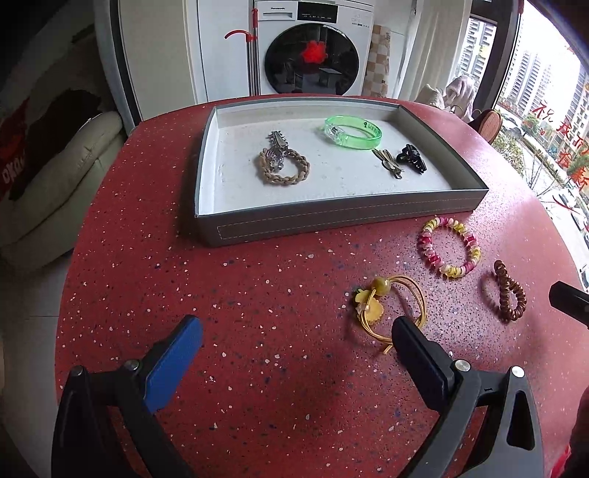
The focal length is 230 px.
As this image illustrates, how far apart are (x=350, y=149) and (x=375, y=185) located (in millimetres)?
66

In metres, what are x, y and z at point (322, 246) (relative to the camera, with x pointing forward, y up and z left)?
(0.172, 0.004, -0.019)

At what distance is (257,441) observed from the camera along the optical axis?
0.10 m

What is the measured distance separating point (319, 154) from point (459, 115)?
0.89 meters

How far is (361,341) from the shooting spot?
134 mm

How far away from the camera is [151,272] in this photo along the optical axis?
0.15m

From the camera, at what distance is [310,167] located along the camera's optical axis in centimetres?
21.9

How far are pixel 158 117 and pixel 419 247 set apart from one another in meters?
0.47

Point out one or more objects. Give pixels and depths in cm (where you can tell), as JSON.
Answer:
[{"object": "brown spiral hair tie", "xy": [510, 291]}, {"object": "green bangle", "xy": [353, 131]}, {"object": "silver charm", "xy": [278, 141], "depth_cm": 23.4}, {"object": "washing machine", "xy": [313, 48]}, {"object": "cream sofa", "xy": [55, 177]}, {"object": "pink-yellow bead bracelet", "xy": [449, 247]}]

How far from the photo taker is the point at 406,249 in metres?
0.17

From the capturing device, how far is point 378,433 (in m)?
0.10

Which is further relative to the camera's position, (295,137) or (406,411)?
(295,137)

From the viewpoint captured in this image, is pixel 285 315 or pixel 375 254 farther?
pixel 375 254

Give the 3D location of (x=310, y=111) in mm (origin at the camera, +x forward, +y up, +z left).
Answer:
(282, 200, -19)

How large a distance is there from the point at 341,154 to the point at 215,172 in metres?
0.14

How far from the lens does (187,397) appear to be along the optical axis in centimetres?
10.8

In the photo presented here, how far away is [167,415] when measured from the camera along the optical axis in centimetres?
9.9
